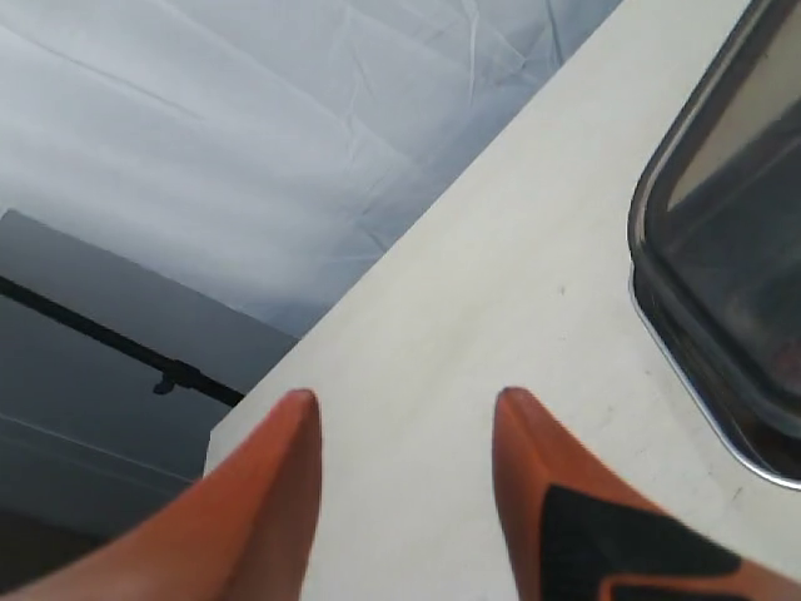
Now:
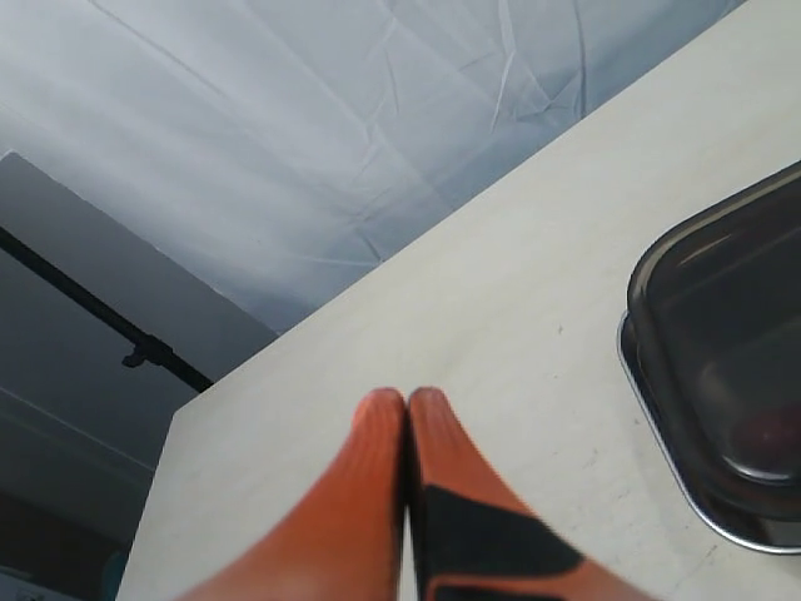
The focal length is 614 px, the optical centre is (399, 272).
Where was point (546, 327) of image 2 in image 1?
[549, 291]
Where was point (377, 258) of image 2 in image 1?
[381, 248]
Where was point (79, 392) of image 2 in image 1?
[123, 425]
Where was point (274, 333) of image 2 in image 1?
[294, 338]
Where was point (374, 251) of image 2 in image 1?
[377, 241]
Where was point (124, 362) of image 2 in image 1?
[155, 390]
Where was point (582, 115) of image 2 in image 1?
[559, 65]
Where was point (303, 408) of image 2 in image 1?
[329, 409]
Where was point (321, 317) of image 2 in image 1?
[334, 316]
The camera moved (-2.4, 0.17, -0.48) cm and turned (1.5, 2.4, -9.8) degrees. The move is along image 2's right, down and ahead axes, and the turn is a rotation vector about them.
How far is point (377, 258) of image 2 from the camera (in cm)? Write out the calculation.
In image 1: (381, 248)
Lens distortion: small
Without the rotation = (381, 248) rotated by (-1.5, -2.4, 9.8) degrees = (358, 259)
Parallax in x = 358 - 377 = -19 px
Pixels from centre = 358 - 399 = -41 px
Depth = (focal length * move right - pixels from centre * move ahead) / parallax = (614 * (-2.4) - (-41) * (-0.48)) / (-19) = (-1473.6 - 19.68) / (-19) = -1493.28 / (-19) = 78.6 cm
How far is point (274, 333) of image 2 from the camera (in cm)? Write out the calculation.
In image 1: (294, 338)
Lens distortion: small
Without the rotation = (294, 338) rotated by (-1.5, -2.4, 9.8) degrees = (256, 334)
Parallax in x = 256 - 274 = -18 px
Pixels from centre = 256 - 399 = -143 px
Depth = (focal length * move right - pixels from centre * move ahead) / parallax = (614 * (-2.4) - (-143) * (-0.48)) / (-18) = (-1473.6 - 68.64) / (-18) = -1542.24 / (-18) = 85.7 cm
